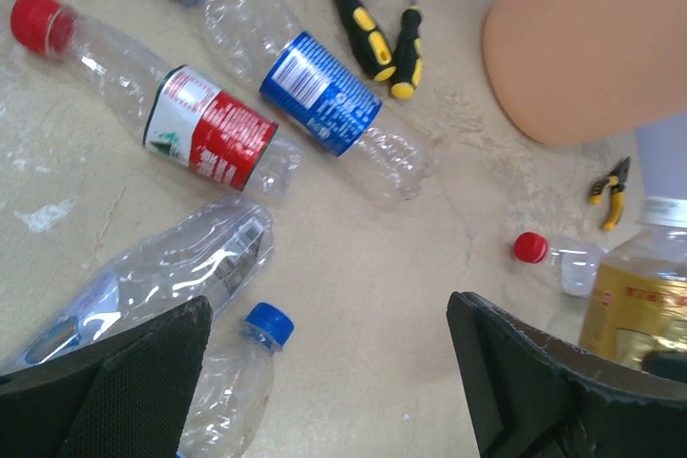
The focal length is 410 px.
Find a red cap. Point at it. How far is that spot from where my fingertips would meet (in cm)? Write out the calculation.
Where the fingertips would meet: pixel (337, 299), depth ≈ 14.8 cm
Red cap: pixel (530, 248), depth ≈ 42.7 cm
Ahead = object depth - fingertip depth = 42.7 - 14.8 = 27.9 cm
Right of the fingertips ≈ 18.7 cm
Down from the fingertips ≈ -0.6 cm
Straight-line distance = √(ahead² + right² + down²) = √(27.9² + 18.7² + (-0.6)²) = 33.6 cm
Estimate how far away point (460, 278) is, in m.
0.40
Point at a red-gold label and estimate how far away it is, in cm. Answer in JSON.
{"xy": [651, 314], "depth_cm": 23.7}
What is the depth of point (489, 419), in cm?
10.9
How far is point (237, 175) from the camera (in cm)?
24.6
